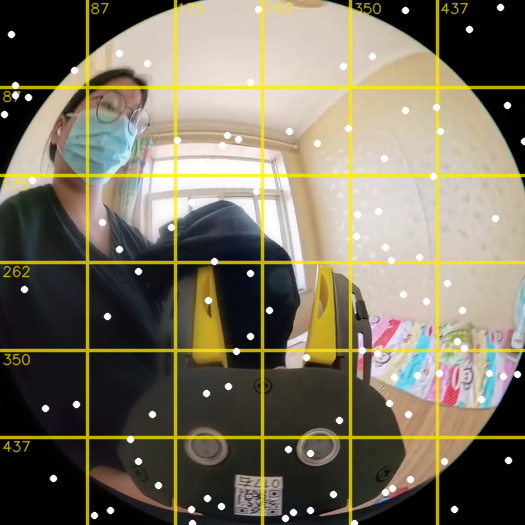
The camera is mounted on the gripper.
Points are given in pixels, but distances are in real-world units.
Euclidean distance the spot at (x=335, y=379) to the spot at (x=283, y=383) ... 1.9 cm
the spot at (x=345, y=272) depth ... 171.0 cm
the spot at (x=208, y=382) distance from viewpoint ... 4.5 cm
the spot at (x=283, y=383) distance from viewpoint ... 4.5 cm
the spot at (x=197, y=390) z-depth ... 4.2 cm
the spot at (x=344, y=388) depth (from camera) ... 4.1 cm
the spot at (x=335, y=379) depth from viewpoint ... 4.4 cm
